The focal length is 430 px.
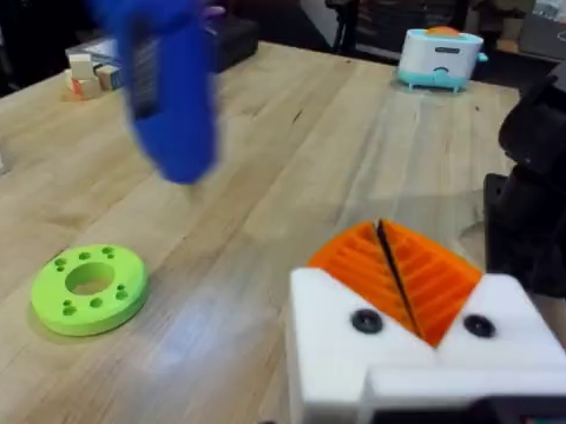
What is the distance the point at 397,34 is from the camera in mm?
1824

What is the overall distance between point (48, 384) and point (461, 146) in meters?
0.584

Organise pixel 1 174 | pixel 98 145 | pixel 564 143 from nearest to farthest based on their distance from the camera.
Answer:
pixel 564 143 < pixel 1 174 < pixel 98 145

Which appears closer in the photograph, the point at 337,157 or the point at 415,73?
the point at 337,157

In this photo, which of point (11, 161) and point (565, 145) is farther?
point (11, 161)

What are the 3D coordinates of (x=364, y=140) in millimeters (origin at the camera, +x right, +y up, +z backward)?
(118, 103, -624)

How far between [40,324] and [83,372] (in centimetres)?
6.1

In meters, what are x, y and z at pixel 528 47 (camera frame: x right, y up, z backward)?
(0.809, 0.541, -1.435)

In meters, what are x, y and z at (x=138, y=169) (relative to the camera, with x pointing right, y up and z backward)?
(-0.174, 0.052, -0.514)

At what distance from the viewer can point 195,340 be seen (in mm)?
330

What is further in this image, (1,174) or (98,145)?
(98,145)

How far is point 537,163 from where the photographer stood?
0.382 meters

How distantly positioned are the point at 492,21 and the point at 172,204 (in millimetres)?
1806

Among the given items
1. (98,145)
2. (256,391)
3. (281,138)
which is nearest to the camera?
(256,391)

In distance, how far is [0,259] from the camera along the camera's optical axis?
1.241ft

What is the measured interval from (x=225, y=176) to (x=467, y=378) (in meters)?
0.442

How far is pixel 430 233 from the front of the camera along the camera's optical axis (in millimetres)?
462

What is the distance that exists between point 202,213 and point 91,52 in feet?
1.487

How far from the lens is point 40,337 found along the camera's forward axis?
319 millimetres

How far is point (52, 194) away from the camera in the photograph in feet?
1.510

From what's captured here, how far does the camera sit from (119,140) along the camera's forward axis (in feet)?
1.854

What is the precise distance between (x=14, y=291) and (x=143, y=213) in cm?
13.8

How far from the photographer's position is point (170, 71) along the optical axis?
0.192 metres
